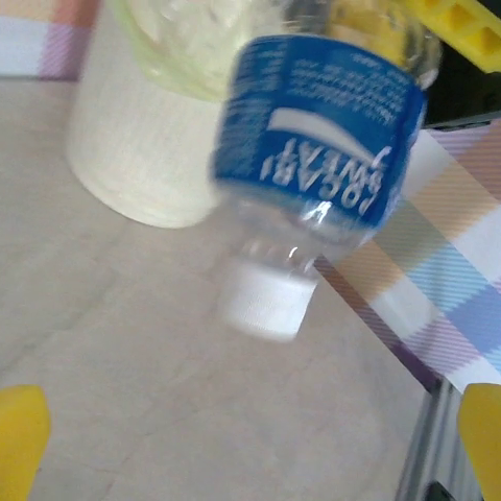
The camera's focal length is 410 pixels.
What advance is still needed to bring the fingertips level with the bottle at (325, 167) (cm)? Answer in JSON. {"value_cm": 4.7}
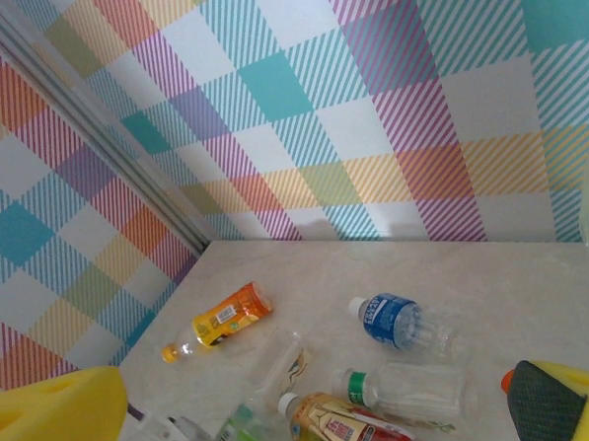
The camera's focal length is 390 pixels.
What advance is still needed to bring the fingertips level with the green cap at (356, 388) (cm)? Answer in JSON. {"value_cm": 25.4}
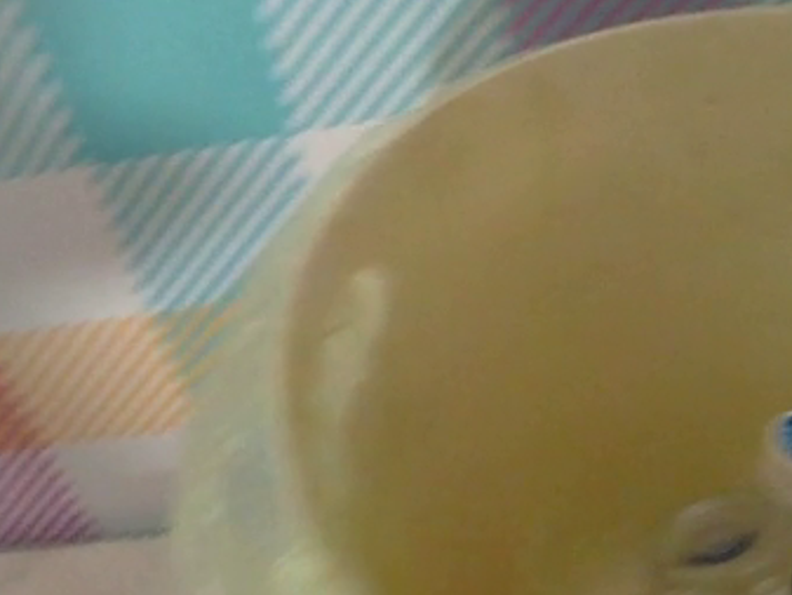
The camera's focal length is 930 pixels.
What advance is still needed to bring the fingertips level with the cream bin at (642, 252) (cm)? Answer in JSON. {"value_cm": 23.1}
